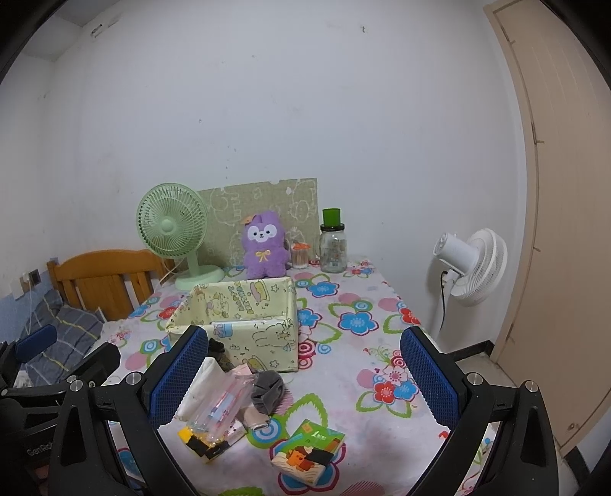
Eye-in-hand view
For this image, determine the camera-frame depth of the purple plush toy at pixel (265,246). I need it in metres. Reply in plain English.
The depth is 0.688 meters.
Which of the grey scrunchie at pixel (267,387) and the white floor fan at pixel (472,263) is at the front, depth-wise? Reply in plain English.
The grey scrunchie, by the look of it.
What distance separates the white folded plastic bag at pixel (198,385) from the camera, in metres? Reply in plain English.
It's about 0.224 meters away.
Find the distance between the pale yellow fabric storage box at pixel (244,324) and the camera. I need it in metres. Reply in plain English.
Roughly 0.301 meters.
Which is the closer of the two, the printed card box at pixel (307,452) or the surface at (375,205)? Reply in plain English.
That would be the printed card box at pixel (307,452).
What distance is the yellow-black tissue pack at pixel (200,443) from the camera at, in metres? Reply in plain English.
It's roughly 0.189 meters from the lens.
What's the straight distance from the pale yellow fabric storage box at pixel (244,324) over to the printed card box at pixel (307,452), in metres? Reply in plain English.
0.183 meters
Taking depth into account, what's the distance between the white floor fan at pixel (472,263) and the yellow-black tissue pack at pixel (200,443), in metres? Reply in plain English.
Somewhere around 0.851 meters.
